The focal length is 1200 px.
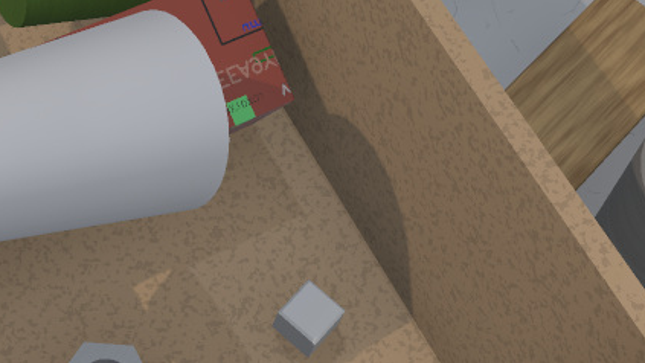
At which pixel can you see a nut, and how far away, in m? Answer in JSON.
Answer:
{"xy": [104, 362], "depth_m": 0.533}

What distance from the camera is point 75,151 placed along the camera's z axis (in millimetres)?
422

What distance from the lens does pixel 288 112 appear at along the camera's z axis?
617 millimetres

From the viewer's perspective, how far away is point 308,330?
1.800ft

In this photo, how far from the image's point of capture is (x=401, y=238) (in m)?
0.557

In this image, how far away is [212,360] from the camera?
558 millimetres

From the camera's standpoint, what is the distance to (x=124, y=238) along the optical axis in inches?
22.66
